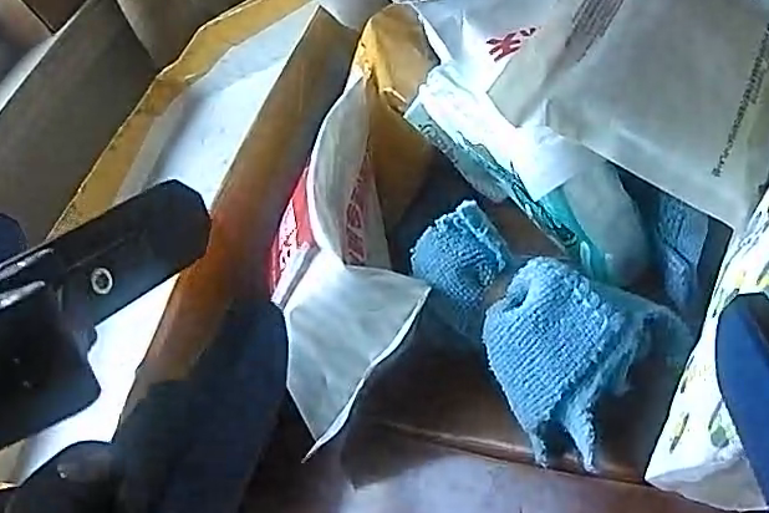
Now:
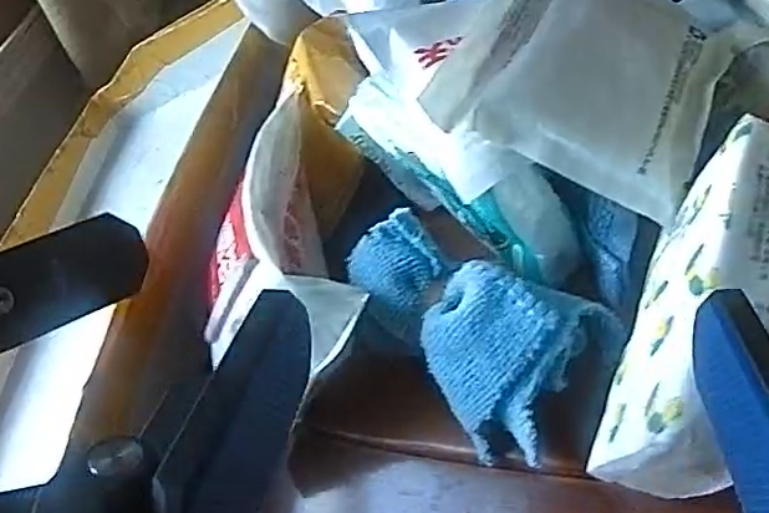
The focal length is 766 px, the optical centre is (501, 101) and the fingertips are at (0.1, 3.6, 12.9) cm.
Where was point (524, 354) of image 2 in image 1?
[587, 355]
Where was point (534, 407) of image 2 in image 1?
[594, 410]
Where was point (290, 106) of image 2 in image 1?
[357, 92]
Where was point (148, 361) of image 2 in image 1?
[205, 344]
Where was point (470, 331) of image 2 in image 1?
[533, 330]
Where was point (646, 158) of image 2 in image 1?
[720, 160]
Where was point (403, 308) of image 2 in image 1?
[466, 303]
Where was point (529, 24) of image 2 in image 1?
[605, 17]
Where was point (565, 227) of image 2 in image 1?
[635, 227]
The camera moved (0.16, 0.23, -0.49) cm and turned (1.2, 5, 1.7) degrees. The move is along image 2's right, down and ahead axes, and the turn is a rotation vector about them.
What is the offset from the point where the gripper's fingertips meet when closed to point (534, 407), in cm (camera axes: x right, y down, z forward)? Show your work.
Match in image 1: (594, 410)
Lens distortion: significant, but it mostly cancels in the depth
Corrected for the turn = (594, 410) rotated by (-1.2, -5, -1.7) degrees = (537, 425)
Parallax in y = 425 - 407 = 18 px
Pixels from centre = 425 - 101 = 324 px
Depth = (focal length * move down - pixels from centre * move ahead) / parallax = (766 * 0.23 - 324 * (-0.49)) / 18 = (176.18 - (-158.76)) / 18 = 334.94 / 18 = 18.6 cm
Right of the camera ≈ 0.8 cm
Down from the camera ≈ 7.9 cm
Offset = (right, down, depth) - fingertips = (0.8, 7.9, 18.6) - (0.1, 3.6, 12.9) = (0.7, 4.3, 5.7) cm
Between the fingers? no
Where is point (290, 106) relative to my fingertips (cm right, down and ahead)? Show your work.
Match in image 1: (357, 92)
Lens distortion: small
Corrected for the turn = (357, 92) rotated by (-1.2, -5, -1.7) degrees = (286, 113)
Parallax in y = 113 - 106 = 7 px, too small to triangulate
Estimated depth ≈ 28.6 cm
Right of the camera ≈ -8.1 cm
Down from the camera ≈ 0.2 cm
Offset = (right, down, depth) - fingertips = (-8.1, 0.2, 28.6) - (0.1, 3.6, 12.9) = (-8.2, -3.4, 15.7) cm
Between the fingers? no
